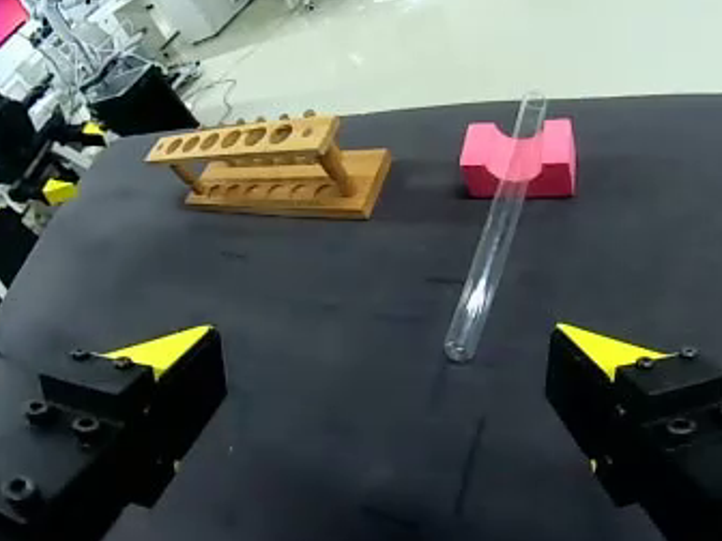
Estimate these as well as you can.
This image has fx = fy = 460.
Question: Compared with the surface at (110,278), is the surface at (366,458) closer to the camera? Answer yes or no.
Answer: yes

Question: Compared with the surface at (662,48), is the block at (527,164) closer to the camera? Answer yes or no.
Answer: yes

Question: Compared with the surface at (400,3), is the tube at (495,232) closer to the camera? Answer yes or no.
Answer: yes

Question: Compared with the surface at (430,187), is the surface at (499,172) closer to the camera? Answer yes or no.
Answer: yes

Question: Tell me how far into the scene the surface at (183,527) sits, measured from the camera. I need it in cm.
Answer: 28.6 cm

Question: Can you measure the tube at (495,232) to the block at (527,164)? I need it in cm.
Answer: 5.5 cm

